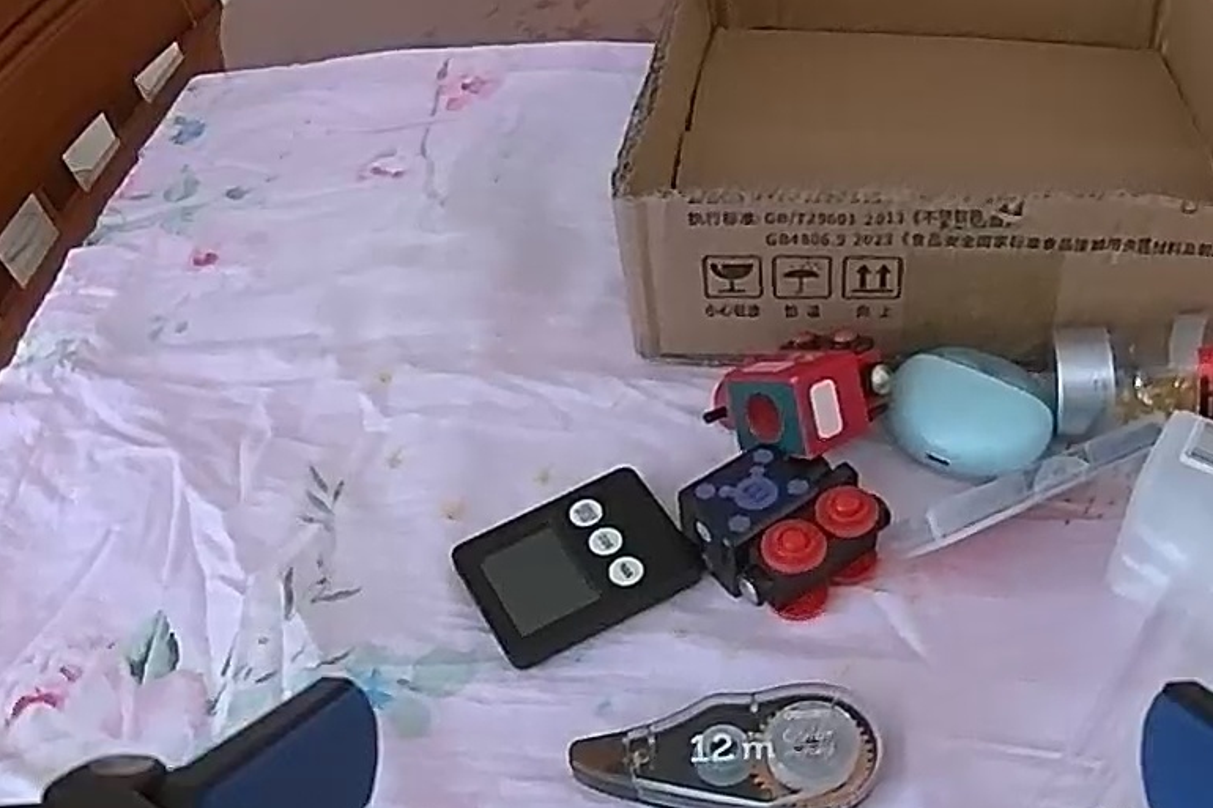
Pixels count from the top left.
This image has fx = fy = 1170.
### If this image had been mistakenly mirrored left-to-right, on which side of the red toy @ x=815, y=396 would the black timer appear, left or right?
right

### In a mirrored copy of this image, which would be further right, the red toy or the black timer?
the black timer

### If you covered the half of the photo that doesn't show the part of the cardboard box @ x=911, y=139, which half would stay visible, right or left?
right

